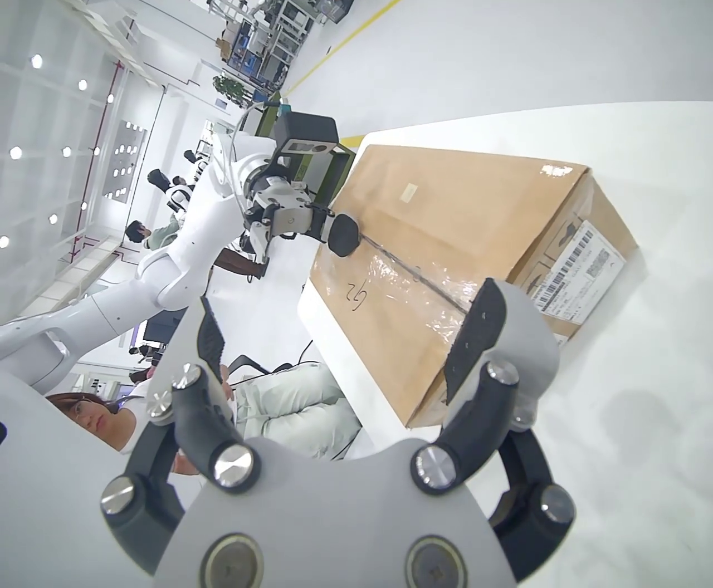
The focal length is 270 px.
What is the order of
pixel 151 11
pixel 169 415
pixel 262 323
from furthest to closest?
pixel 151 11, pixel 262 323, pixel 169 415

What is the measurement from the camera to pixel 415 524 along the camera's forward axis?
0.163ft

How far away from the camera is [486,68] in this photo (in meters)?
1.189

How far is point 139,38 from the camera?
4.471m

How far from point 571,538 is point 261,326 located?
296.5 cm

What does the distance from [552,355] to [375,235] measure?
26.4 cm

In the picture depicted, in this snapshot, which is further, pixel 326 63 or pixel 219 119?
pixel 219 119

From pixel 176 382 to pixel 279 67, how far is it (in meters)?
6.126

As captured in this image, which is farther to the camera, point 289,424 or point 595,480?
point 289,424

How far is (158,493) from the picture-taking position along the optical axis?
0.063 metres

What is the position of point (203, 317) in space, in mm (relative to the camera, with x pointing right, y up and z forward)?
(-54, -13, 100)

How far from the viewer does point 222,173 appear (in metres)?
0.406

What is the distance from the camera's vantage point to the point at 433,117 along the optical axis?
143.1 cm

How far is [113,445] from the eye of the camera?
32.12 inches

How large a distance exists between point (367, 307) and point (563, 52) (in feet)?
4.400

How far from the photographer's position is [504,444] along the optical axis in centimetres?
7.5

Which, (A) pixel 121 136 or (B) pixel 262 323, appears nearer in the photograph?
(B) pixel 262 323

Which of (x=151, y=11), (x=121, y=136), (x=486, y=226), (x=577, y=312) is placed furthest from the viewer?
(x=121, y=136)

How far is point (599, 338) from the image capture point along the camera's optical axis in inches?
9.81

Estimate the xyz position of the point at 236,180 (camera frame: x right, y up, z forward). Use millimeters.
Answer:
(-160, 149, 381)

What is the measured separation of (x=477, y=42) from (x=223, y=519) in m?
1.922

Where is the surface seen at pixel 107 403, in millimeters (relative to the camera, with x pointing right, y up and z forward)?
(-810, -413, 850)

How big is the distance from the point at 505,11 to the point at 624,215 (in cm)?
162.7
